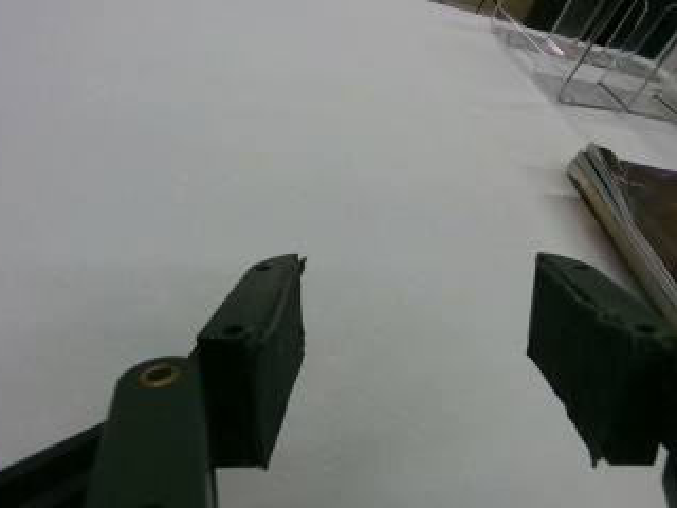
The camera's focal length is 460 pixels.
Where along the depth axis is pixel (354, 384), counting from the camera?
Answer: 16.1 cm
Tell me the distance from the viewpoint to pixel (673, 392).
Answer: 6.4 cm
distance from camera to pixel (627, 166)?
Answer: 27.4 cm
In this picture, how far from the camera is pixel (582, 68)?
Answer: 44.8 cm
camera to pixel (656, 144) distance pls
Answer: 37.6 cm
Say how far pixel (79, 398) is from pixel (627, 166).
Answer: 30.6 cm
